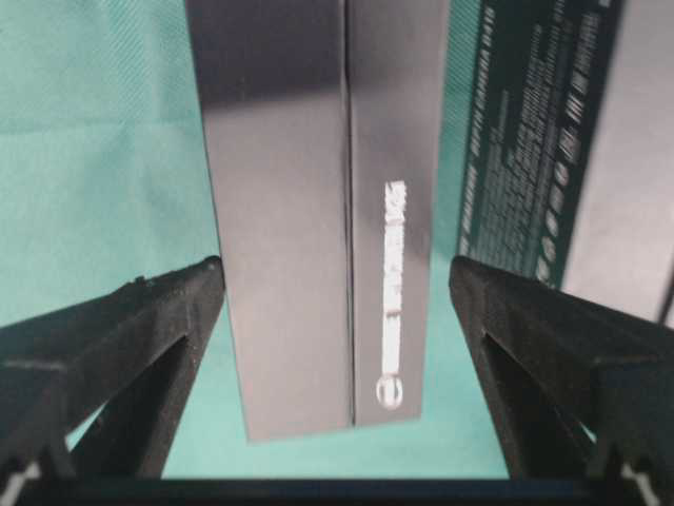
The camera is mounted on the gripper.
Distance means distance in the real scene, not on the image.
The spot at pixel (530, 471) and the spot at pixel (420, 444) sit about 23.4 cm from each other.
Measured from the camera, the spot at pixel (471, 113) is 24.5 cm away.
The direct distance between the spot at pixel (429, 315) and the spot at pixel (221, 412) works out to 10.6 cm.
